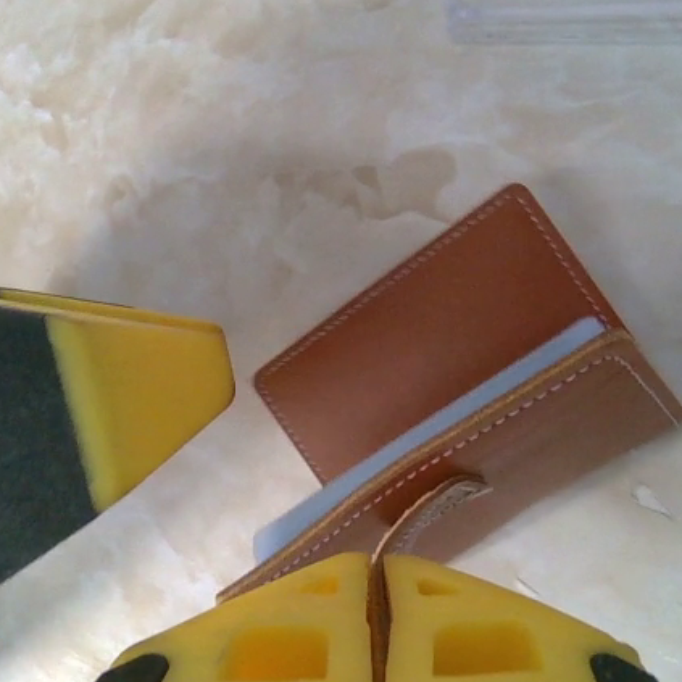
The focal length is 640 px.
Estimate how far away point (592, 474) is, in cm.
17.9
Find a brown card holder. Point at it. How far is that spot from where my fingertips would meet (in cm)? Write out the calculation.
Where the fingertips would meet: at (368, 588), depth ≈ 9.3 cm
Brown card holder: at (499, 286), depth ≈ 18.1 cm
Forward = object depth - fingertip depth = 18.1 - 9.3 = 8.8 cm
Right of the fingertips ≈ 3.8 cm
Down from the fingertips ≈ -5.3 cm
Total distance = √(forward² + right² + down²) = √(8.8² + 3.8² + (-5.3)²) = 11.0 cm
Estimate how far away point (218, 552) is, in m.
0.236
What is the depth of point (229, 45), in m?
0.277
